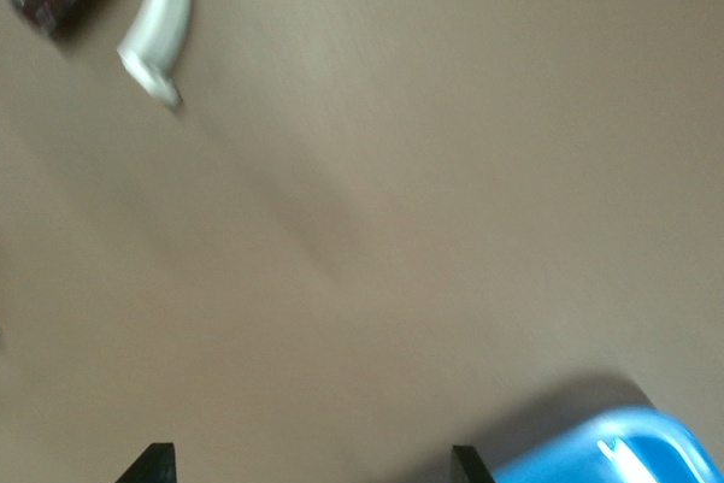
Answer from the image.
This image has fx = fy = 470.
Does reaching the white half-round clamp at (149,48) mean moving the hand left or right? left
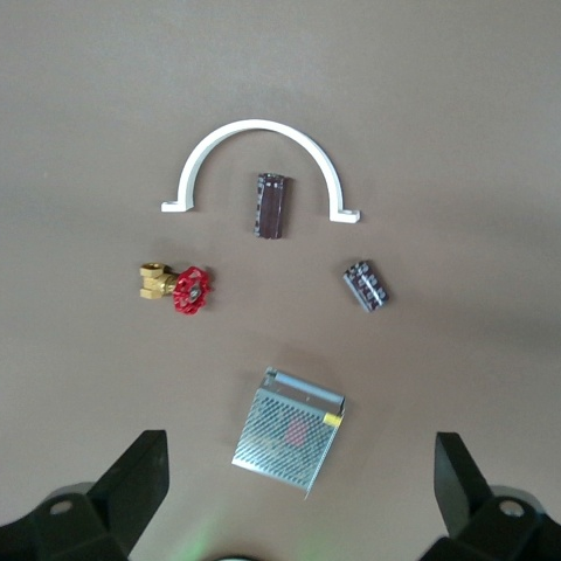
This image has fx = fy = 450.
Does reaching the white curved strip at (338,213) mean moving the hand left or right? right
